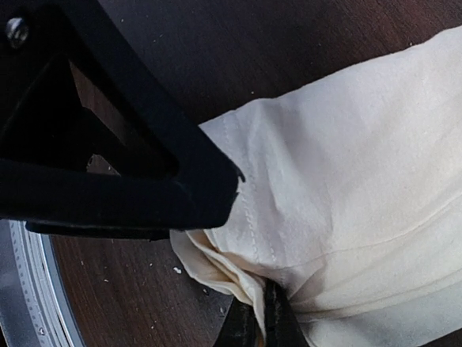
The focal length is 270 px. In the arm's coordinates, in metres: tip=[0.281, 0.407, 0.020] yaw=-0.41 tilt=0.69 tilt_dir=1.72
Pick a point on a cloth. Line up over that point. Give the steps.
Cloth: at (369, 207)
Spot straight below the gripper: (268, 293)
Offset right in the image ≈ 0.039 m
Offset up in the image ≈ 0.034 m
Image right, in the arm's axes = (cos(yaw), sin(yaw)) = (cos(-0.41), sin(-0.41)) = (0.917, -0.399)
Image up, in the arm's axes = (-sin(yaw), cos(yaw)) = (0.399, 0.917)
Move = offset right × image right + offset up × image up = 0.039 × (0.917, -0.399) + 0.034 × (0.399, 0.917) = (0.049, 0.016) m
Target = tip + move = (0.281, 0.407) + (0.049, 0.016) = (0.330, 0.423) m
Length of the move = √(0.049² + 0.016²) = 0.052 m
Lined up before the move (within 0.02 m)? 0.052 ≥ 0.02, so no
